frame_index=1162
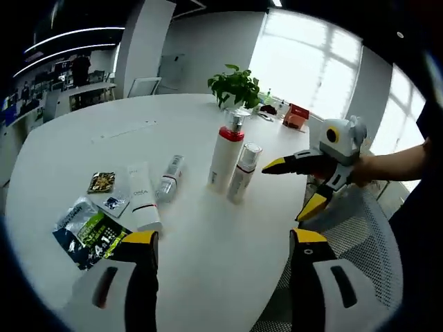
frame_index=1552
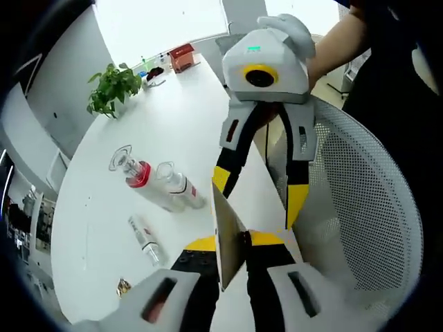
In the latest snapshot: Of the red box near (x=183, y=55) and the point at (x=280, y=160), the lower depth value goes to the point at (x=280, y=160).
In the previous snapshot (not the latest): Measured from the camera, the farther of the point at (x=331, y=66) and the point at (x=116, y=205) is the point at (x=331, y=66).
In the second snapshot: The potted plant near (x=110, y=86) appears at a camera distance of 20.5 inches.
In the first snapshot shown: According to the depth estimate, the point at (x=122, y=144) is 14.0 inches from the camera.
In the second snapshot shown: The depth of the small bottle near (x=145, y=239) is 8.9 inches.
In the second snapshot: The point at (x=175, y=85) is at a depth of 28.1 inches.
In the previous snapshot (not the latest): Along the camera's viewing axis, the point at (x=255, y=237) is 9.2 inches out.
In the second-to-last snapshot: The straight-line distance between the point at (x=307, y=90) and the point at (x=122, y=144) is 96.4 inches.
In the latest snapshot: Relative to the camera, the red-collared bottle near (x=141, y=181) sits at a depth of 7.0 inches.
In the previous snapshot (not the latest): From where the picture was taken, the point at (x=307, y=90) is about 71.9 inches away.
